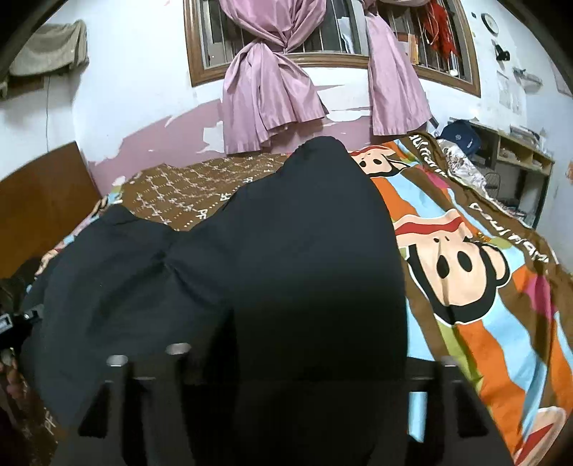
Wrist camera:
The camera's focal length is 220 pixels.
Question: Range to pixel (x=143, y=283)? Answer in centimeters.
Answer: Around 14.3 centimeters.

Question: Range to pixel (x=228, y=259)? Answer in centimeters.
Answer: Around 15.2 centimeters.

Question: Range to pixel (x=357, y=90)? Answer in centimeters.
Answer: Around 83.3 centimeters.

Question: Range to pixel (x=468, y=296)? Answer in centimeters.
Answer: Around 26.5 centimeters.

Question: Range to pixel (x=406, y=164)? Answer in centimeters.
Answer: Around 74.2 centimeters.

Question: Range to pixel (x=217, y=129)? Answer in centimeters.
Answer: Around 94.9 centimeters.

